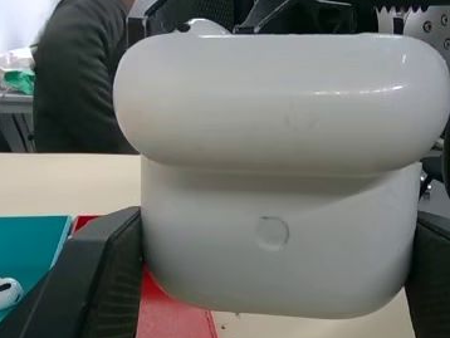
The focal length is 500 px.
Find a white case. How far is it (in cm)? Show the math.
Location: (279, 185)
Endpoints: (280, 314), (282, 35)
Span in the image = sqrt((282 - 280)^2 + (314 - 35)^2) = 279 px
Actual span ≈ 4.9 cm
Distance = focal length * actual span / span in the image = 500 * 4.9 / 279 = 8.8 cm
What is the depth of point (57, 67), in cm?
87.7
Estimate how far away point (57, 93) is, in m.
0.89
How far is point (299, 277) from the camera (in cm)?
8.7
